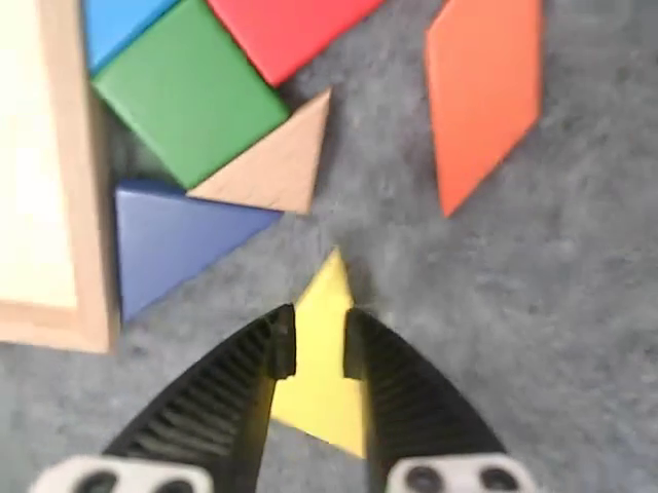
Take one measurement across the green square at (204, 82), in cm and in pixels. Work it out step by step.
Physical span ≈ 3.6 cm
Edges: (138, 133), (243, 53)
Apparent span = √((243 - 138)² + (133 - 53)²) = 132 px
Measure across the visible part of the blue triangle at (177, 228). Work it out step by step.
Physical span ≈ 3.2 cm
Edges: (146, 181), (204, 269)
Apparent span = √((204 - 146)² + (269 - 181)²) = 105 px
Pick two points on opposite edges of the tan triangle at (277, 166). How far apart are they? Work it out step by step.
Physical span ≈ 2.4 cm
Edges: (259, 142), (309, 208)
Apparent span = √((309 - 259)² + (208 - 142)²) = 83 px
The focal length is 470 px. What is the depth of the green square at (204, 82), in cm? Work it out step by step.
Distance = focal length · physical span / apparent span = 470 · 3.6 / 132 = 12.8 cm
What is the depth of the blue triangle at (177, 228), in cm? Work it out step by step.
Distance = focal length · physical span / apparent span = 470 · 3.2 / 105 = 14.3 cm
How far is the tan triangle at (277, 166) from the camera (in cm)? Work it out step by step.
Distance = focal length · physical span / apparent span = 470 · 2.4 / 83 = 13.6 cm
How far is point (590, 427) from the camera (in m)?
0.18
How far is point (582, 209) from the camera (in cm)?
13.9
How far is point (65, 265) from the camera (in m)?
0.15
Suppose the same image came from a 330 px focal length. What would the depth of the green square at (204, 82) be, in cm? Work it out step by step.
Distance = focal length · physical span / apparent span = 330 · 3.6 / 132 = 9.0 cm
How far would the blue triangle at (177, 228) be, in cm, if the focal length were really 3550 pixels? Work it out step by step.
Distance = focal length · physical span / apparent span = 3550 · 3.2 / 105 = 108.2 cm
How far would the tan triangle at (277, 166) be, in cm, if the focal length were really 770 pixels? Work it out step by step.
Distance = focal length · physical span / apparent span = 770 · 2.4 / 83 = 22.3 cm
